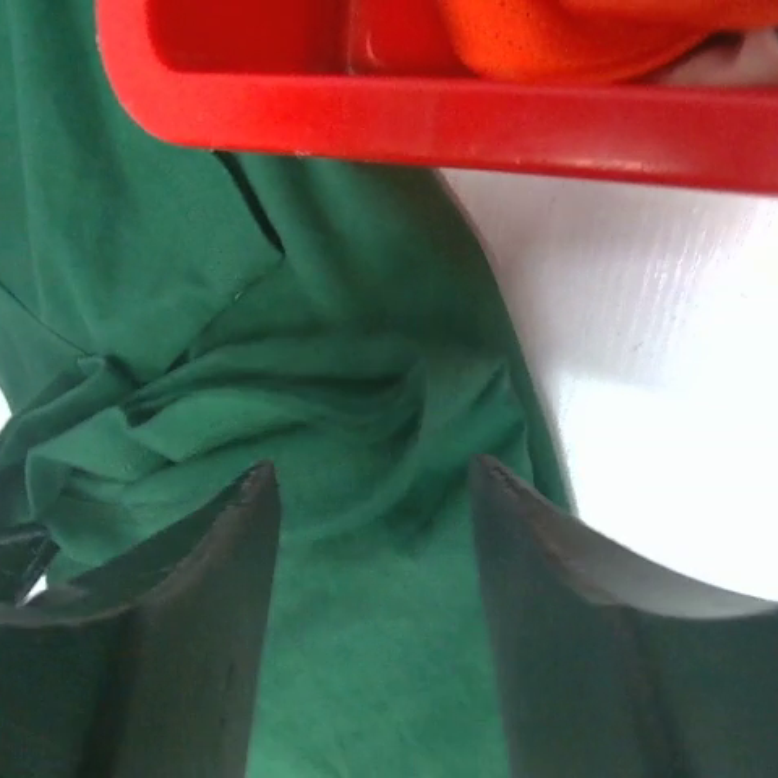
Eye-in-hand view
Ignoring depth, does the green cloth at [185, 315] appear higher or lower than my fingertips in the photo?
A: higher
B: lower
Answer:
A
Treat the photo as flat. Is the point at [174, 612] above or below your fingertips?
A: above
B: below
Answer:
B
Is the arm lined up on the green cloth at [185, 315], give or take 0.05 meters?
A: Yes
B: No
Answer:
B
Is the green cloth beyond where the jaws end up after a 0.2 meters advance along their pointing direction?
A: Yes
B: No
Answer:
B
